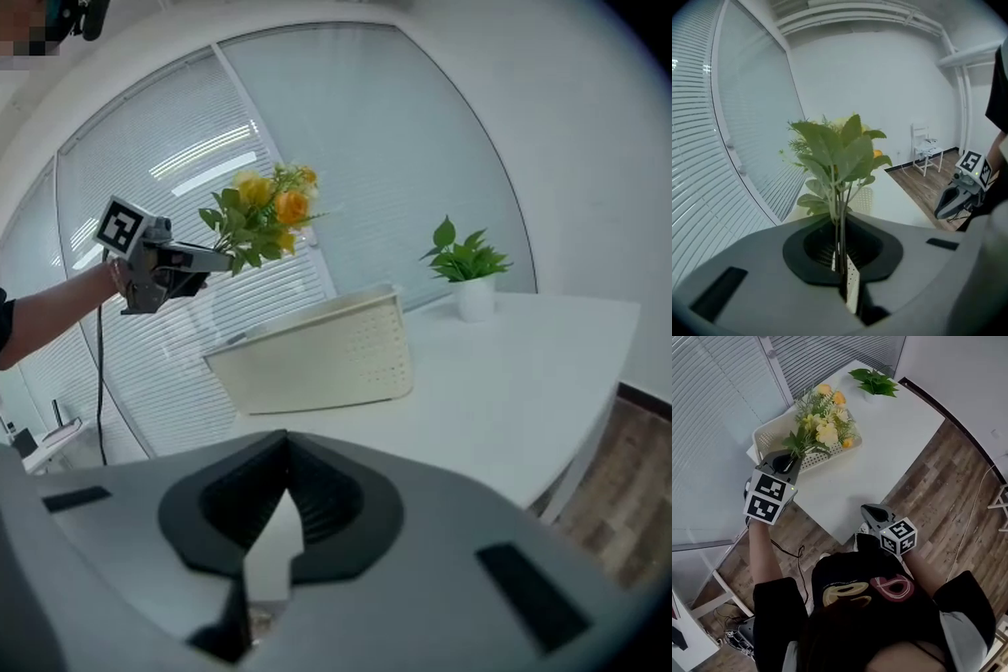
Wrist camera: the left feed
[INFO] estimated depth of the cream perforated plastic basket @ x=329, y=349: 25.8 cm
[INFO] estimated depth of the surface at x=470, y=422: 19.2 cm
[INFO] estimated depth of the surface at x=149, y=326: 55.6 cm
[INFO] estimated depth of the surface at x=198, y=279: 25.7 cm
